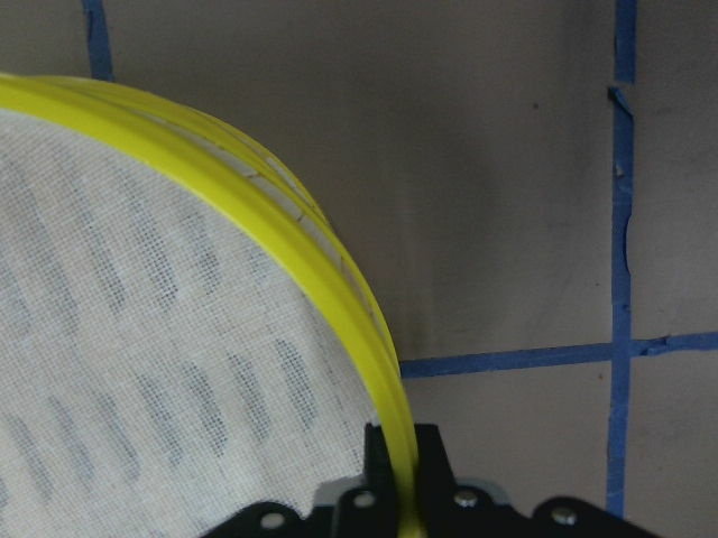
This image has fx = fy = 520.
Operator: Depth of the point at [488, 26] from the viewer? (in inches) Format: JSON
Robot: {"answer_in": 9}
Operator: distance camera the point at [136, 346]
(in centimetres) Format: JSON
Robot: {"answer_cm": 17}
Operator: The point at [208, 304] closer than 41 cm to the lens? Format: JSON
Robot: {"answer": true}
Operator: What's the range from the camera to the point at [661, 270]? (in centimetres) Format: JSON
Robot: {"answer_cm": 26}
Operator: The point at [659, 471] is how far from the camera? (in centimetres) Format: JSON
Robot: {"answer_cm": 28}
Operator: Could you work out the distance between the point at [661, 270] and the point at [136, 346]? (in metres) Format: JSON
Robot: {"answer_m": 0.24}
